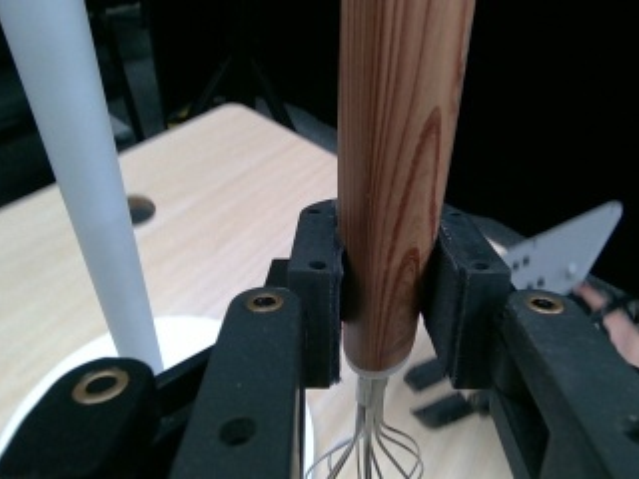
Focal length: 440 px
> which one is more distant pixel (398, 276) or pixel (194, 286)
Pixel (194, 286).
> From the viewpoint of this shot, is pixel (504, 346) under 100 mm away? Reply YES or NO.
YES.
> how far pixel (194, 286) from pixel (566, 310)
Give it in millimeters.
386 mm.
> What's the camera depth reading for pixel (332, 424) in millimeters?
348 mm.
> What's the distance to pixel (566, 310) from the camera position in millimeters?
71 mm.
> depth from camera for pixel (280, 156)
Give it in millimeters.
583 mm.
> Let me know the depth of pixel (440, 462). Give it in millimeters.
338 mm.
